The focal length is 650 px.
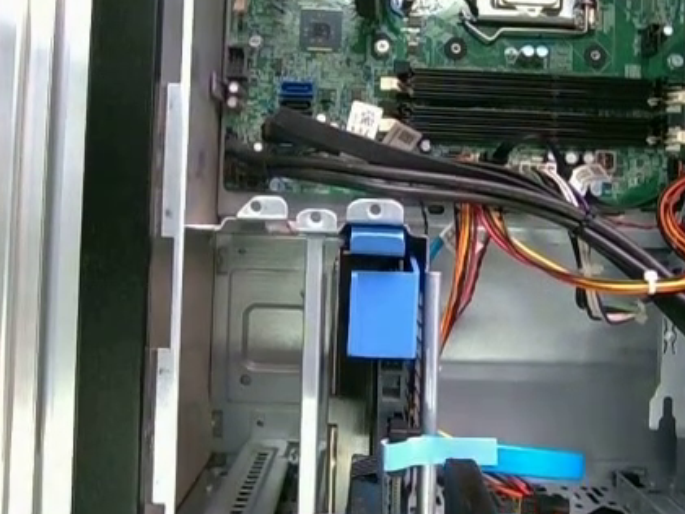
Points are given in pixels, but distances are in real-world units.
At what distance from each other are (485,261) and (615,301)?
0.070 meters

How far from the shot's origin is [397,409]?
0.200 meters

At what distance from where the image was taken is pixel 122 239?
180 mm

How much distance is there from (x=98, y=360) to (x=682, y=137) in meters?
0.285

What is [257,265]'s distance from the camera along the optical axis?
1.143 feet

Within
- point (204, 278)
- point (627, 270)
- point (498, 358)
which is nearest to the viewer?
point (627, 270)

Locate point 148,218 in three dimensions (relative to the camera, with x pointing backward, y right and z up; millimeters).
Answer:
(-180, -53, 11)

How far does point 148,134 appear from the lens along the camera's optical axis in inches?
7.05

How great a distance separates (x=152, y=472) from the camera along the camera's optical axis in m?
0.188

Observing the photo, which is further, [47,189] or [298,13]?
[47,189]

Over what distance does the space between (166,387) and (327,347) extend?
1.93 inches

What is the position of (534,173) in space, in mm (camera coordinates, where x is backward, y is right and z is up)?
(-304, 92, 40)

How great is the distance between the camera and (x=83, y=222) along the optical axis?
7.08 inches

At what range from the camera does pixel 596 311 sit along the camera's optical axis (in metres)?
0.294

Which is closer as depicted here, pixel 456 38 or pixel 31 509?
pixel 456 38

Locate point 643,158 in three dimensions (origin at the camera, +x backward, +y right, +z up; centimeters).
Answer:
(-33.1, 16.0, 5.2)

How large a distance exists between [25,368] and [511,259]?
0.271m

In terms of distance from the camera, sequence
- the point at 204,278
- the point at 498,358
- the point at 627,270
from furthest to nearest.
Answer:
1. the point at 498,358
2. the point at 204,278
3. the point at 627,270

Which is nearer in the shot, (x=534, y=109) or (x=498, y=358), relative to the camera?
(x=534, y=109)

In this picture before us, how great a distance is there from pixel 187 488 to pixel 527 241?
0.209 metres

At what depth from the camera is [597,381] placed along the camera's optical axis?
350 mm

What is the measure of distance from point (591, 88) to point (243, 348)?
229 millimetres

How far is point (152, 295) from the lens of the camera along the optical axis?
18.2cm
